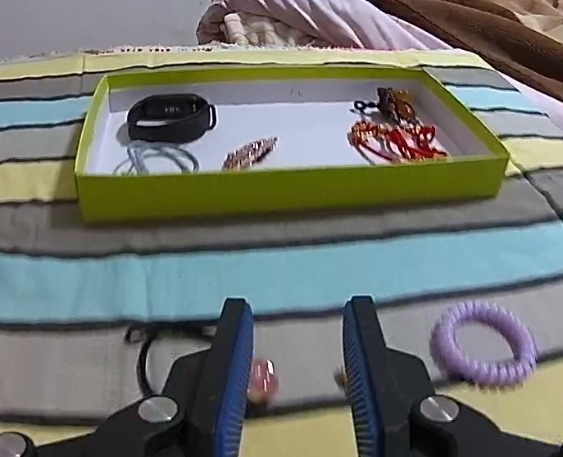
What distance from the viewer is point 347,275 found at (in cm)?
26.7

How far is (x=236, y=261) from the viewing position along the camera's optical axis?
270mm

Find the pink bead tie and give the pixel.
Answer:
(264, 379)

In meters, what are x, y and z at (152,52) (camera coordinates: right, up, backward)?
(-0.135, 0.180, -0.485)

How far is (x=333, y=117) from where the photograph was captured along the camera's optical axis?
0.402 m

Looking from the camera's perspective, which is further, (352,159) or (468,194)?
(352,159)

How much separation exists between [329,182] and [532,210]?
15.0 centimetres

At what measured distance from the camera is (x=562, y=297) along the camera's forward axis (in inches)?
10.26

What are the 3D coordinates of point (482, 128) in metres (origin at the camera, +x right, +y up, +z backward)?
(0.147, 0.071, -0.342)

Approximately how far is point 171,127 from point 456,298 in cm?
22.0

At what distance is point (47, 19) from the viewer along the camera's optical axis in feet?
3.781

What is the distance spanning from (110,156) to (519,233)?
0.281m

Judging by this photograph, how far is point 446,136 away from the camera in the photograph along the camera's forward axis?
0.388 m

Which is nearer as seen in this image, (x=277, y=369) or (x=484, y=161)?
(x=277, y=369)

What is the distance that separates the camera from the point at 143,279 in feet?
0.832

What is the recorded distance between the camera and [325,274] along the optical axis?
0.267 m

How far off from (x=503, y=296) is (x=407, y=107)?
196 millimetres

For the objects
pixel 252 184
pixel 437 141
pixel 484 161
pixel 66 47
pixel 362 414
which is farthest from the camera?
pixel 66 47
